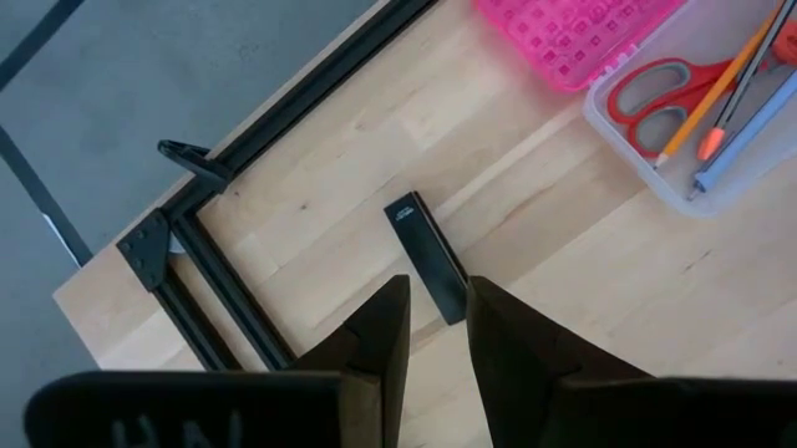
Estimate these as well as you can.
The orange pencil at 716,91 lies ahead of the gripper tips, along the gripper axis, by 9.6 in.
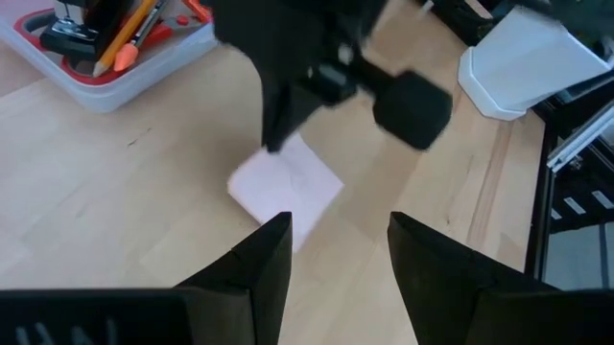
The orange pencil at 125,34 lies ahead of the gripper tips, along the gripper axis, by 6.6 in.
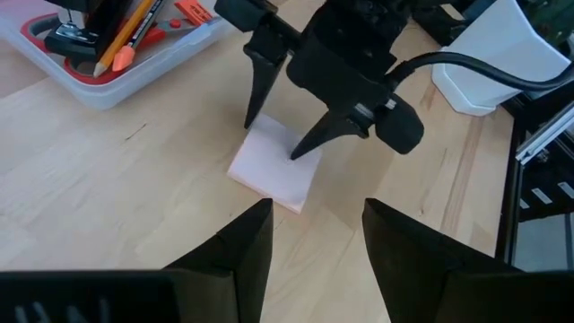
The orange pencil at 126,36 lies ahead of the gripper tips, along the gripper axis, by 6.8 in.
